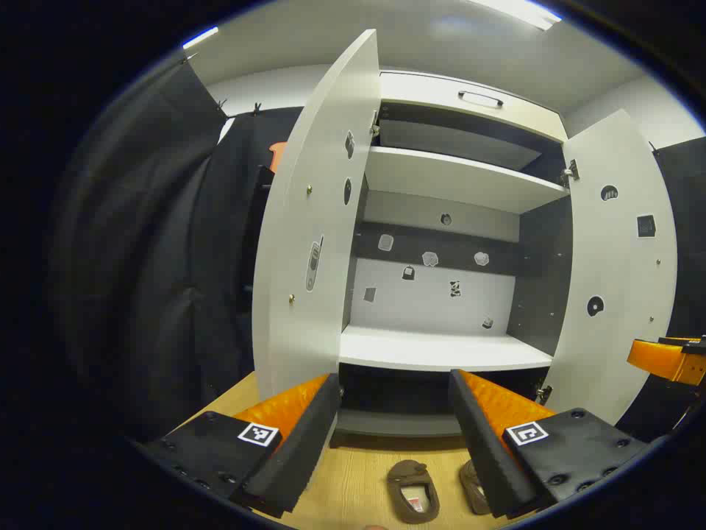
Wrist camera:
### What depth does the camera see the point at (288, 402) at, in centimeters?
The depth is 10.7 cm.

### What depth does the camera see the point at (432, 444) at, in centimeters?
The depth is 45.5 cm.

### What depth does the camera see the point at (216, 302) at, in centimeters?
The depth is 97.8 cm.

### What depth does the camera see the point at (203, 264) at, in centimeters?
The depth is 92.5 cm.

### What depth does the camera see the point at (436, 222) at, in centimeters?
The depth is 72.7 cm.

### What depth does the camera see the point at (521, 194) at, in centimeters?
The depth is 52.5 cm.

